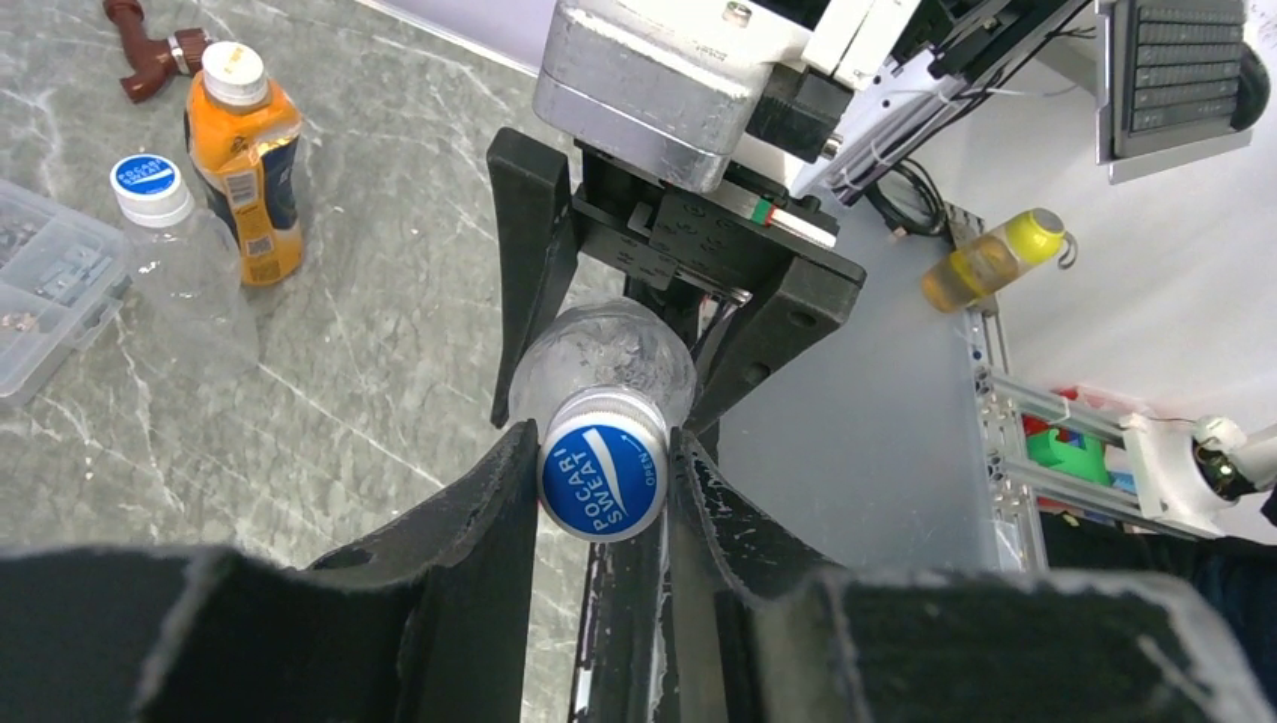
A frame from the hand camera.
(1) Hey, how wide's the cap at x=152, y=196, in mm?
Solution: 31mm
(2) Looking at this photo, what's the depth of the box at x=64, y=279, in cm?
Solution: The camera is 43.8cm from the box at x=64, y=279.
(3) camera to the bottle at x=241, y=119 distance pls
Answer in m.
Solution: Estimated at 0.376m.
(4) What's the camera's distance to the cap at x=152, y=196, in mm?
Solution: Looks like 320mm.
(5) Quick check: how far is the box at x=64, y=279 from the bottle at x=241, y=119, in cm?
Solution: About 19.1cm apart.
